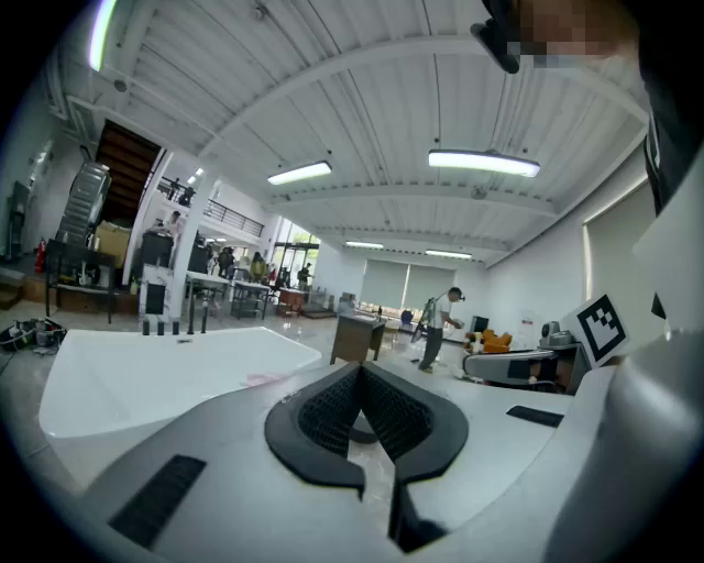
[INFO] dark desk in frame: YES
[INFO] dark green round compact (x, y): not found
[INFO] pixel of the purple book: can't see any purple book
[INFO] person pixel: column 437, row 327
